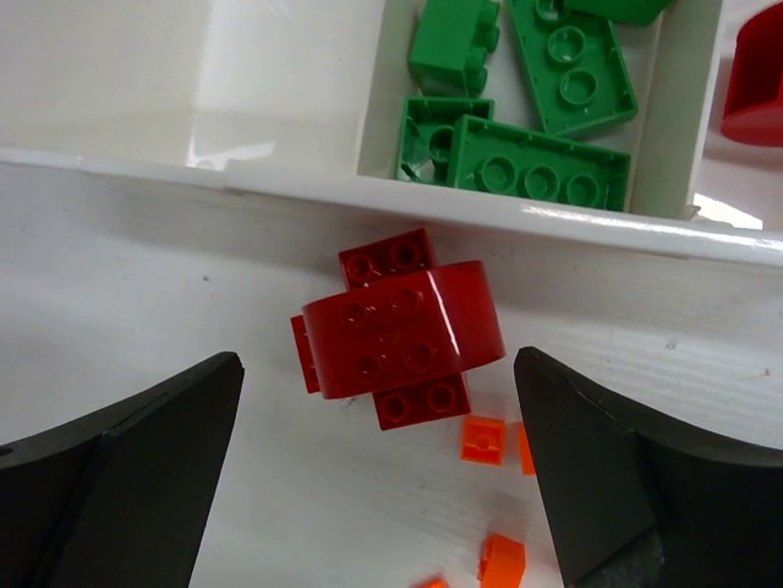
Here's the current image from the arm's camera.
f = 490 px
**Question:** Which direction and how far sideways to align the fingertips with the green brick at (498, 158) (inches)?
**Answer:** right by 1.6 in

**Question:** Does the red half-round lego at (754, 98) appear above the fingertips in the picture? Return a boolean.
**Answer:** true

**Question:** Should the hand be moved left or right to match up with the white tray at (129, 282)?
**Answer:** left

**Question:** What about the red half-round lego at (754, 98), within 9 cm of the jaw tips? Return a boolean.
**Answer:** false

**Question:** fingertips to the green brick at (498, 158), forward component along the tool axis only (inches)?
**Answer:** approximately 2.2 in

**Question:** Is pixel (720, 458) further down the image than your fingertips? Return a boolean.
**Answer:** true

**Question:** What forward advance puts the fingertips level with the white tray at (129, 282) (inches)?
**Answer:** approximately 2.9 in

